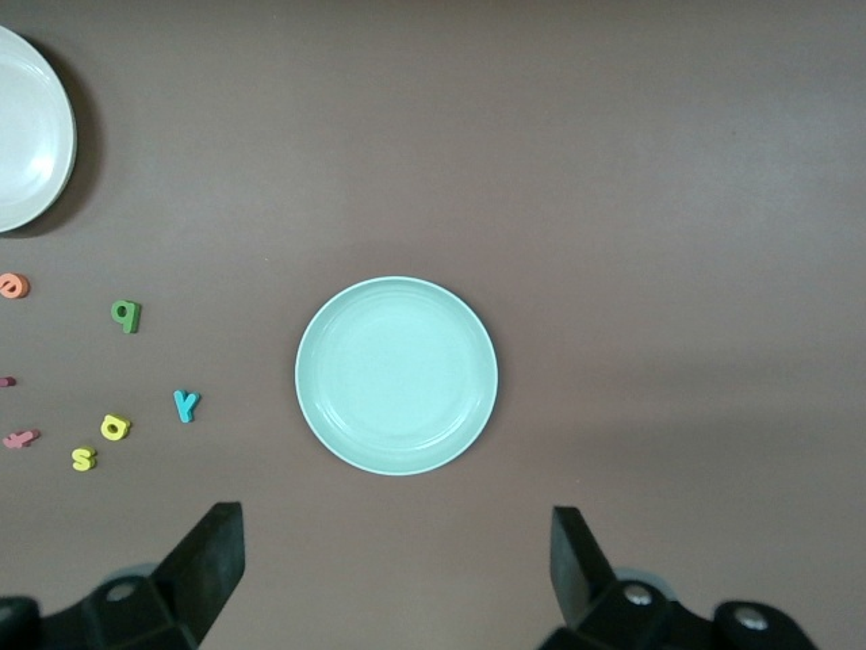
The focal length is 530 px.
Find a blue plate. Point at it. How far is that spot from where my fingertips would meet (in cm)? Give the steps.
Where the fingertips would meet: at (401, 517), depth ≈ 16.4 cm
Blue plate: at (395, 366), depth ≈ 53.3 cm
Ahead = object depth − fingertip depth = 53.3 − 16.4 = 36.9 cm
Right of the fingertips ≈ -3.0 cm
Down from the fingertips ≈ -2.0 cm
Total distance = √(ahead² + right² + down²) = √(36.9² + (-3.0)² + (-2.0)²) = 37.1 cm
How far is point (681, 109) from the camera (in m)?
0.497
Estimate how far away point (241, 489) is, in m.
0.562
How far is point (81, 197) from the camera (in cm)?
52.8
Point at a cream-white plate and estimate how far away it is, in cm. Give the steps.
Location: (37, 122)
Edges: (37, 53), (37, 215)
Size in the image = 215 − 53 = 162 px
Actual size ≈ 15.2 cm
Depth = focal length × actual size / size in the image = 530 × 15.2 / 162 = 49.7 cm
